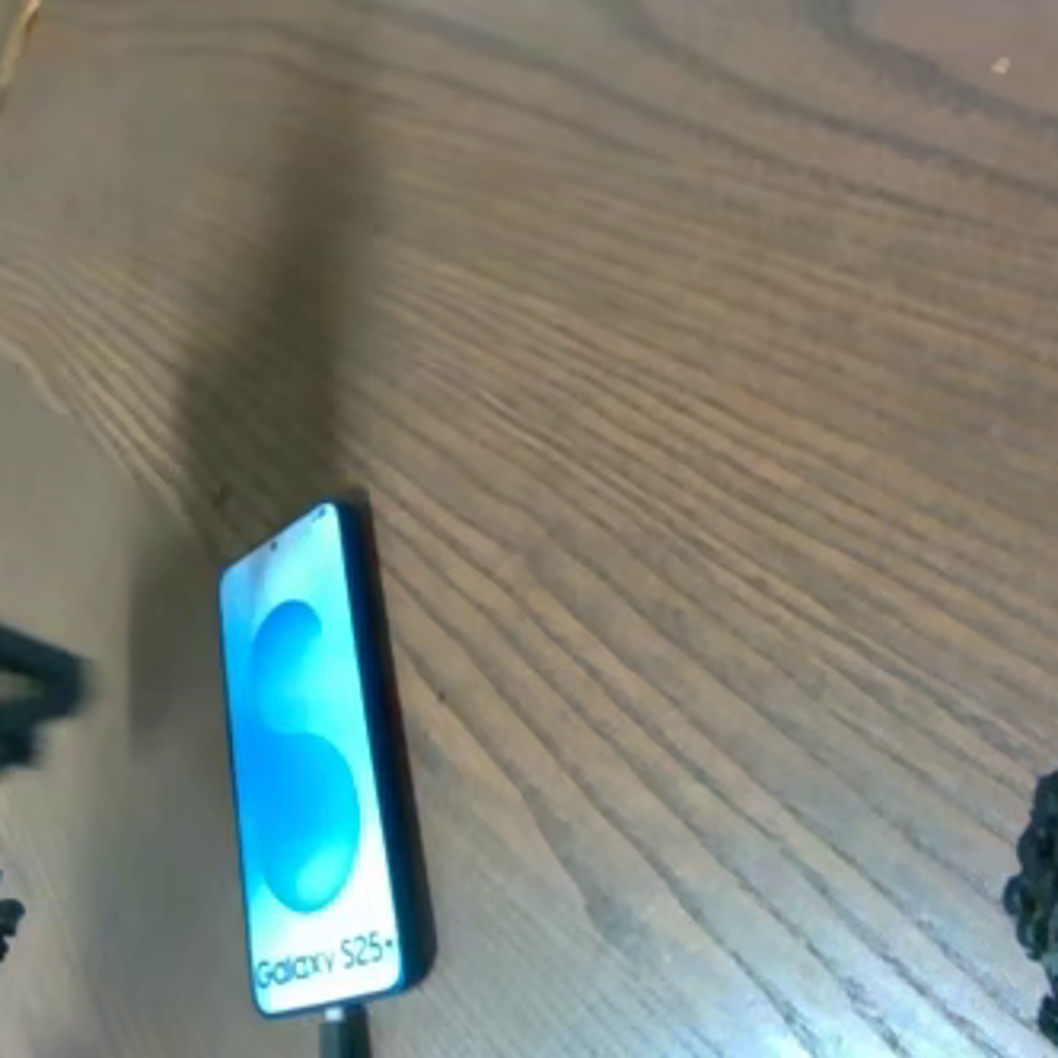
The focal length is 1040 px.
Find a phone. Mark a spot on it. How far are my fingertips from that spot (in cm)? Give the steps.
Where the fingertips would meet: pixel (463, 903), depth ≈ 9.5 cm
Phone: pixel (336, 909), depth ≈ 31.0 cm
Ahead = object depth − fingertip depth = 31.0 − 9.5 = 21.5 cm
Right of the fingertips ≈ -3.9 cm
Down from the fingertips ≈ 8.1 cm
Straight-line distance = √(ahead² + right² + down²) = √(21.5² + (-3.9)² + 8.1²) = 23.3 cm
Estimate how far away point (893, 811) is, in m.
0.217
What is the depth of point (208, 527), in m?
0.418
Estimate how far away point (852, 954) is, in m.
0.217
